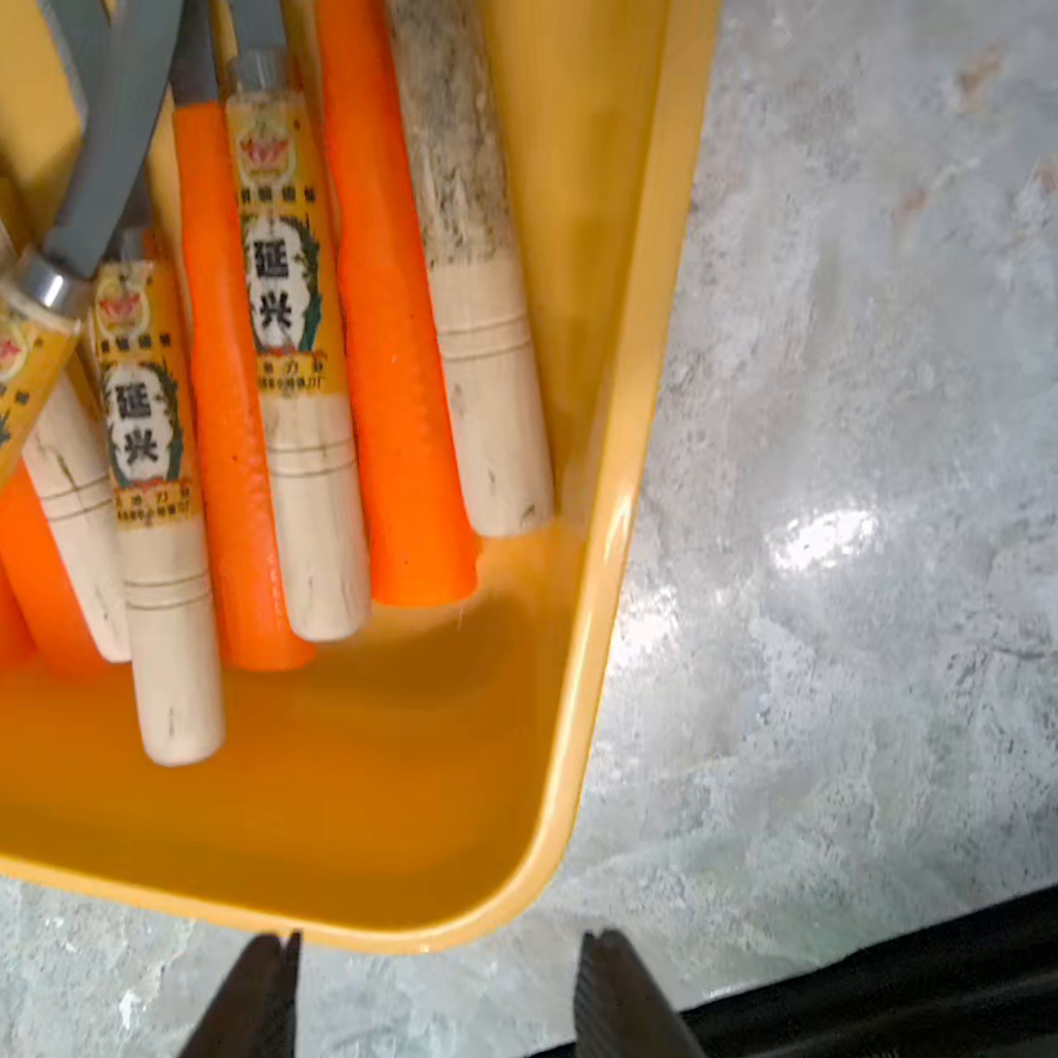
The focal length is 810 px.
The distance separating the yellow-orange label at pixel x=275, y=153 and the yellow tray at pixel x=371, y=821 is roughly 16.2 cm.
As far as I can tell, the yellow tray is 22.2 cm from the camera.
The estimated width of the yellow-orange label at pixel x=275, y=153 is 2.1 cm.
